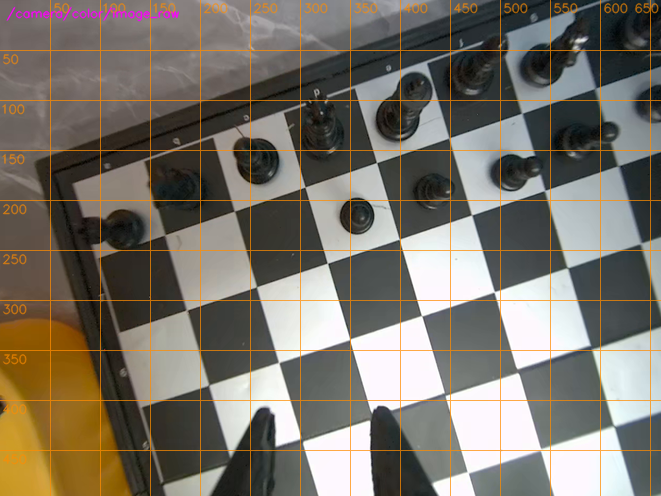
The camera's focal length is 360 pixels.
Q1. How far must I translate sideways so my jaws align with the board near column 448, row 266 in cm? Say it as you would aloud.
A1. Right: six centimetres

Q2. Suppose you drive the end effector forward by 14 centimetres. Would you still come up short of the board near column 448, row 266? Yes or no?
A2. No

